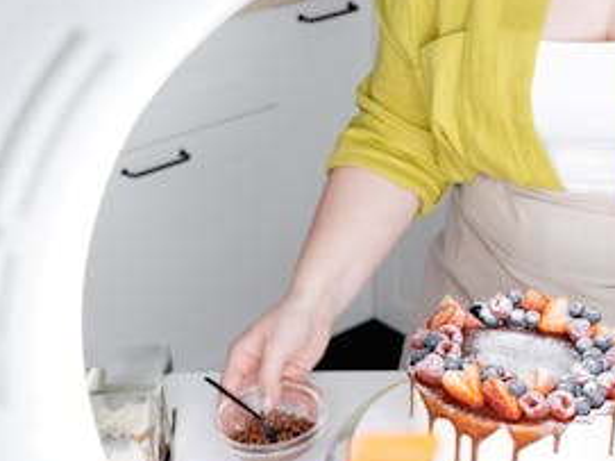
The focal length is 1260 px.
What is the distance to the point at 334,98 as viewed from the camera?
2438mm

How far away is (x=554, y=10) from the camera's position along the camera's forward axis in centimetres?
123

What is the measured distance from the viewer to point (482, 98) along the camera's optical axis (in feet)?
4.12

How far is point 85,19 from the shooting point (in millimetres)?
324

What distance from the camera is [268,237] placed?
8.31ft

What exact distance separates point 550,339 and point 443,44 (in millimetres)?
341

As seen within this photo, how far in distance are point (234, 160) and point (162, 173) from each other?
0.51ft

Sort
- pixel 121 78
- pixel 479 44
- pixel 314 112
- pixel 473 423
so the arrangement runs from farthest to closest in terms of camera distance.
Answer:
1. pixel 314 112
2. pixel 479 44
3. pixel 473 423
4. pixel 121 78

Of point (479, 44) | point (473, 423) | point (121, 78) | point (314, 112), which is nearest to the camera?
point (121, 78)

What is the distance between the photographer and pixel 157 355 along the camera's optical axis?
1.15 metres

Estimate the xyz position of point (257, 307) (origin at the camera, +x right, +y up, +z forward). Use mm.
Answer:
(-100, -157, 2599)

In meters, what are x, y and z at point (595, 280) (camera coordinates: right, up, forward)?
(0.32, -0.06, 1.37)

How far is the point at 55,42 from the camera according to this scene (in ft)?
1.08

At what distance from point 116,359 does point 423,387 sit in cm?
30

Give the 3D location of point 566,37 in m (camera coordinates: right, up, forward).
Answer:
(0.25, 0.19, 1.23)

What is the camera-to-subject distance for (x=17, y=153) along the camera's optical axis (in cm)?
35

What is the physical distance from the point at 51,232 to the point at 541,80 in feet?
3.02

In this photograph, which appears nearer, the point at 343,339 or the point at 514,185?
the point at 514,185

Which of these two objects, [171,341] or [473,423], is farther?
[171,341]

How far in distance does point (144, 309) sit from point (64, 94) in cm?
208

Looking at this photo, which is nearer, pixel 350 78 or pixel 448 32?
pixel 448 32

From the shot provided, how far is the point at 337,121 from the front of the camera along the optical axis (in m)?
2.47

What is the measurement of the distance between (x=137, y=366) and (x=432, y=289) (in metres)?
0.48
